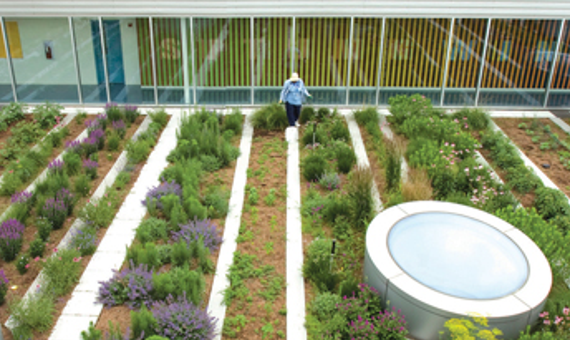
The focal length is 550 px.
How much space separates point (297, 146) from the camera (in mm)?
11322

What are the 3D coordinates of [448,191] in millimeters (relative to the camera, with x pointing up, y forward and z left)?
(-350, 8782, -2580)

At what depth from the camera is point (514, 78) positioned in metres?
14.3

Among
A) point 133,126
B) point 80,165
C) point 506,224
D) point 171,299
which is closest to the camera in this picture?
point 171,299

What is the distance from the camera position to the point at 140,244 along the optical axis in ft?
24.3

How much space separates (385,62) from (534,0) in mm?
3611

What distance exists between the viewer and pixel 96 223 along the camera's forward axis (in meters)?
8.18

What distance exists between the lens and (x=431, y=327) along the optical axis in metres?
5.99

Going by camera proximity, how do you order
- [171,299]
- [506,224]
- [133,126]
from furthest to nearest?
[133,126] > [506,224] > [171,299]

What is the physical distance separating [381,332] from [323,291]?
40.8 inches

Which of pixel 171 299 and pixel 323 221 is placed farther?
pixel 323 221

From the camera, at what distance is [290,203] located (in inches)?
355

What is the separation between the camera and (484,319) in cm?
525

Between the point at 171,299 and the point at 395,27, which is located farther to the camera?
the point at 395,27

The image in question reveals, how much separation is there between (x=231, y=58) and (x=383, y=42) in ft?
12.4

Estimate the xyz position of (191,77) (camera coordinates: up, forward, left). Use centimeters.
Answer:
(232, 1388, 236)

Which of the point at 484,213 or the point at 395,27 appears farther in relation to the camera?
the point at 395,27

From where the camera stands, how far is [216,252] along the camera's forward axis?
772 centimetres

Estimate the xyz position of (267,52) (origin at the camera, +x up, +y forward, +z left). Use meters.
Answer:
(2.91, 13.81, 0.44)

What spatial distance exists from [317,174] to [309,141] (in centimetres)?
184

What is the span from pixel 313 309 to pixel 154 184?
4.45m

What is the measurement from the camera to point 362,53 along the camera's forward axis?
13870 mm

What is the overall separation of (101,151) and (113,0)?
13.3 feet
